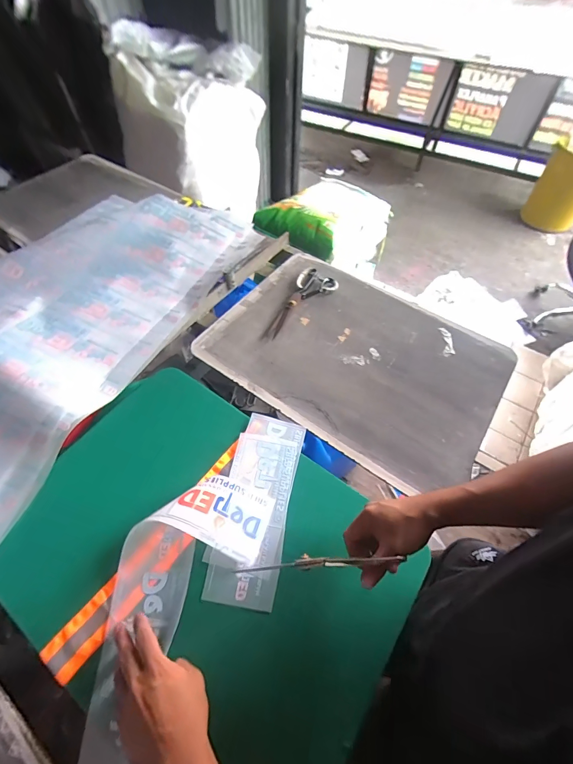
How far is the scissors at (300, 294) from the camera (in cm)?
74.5
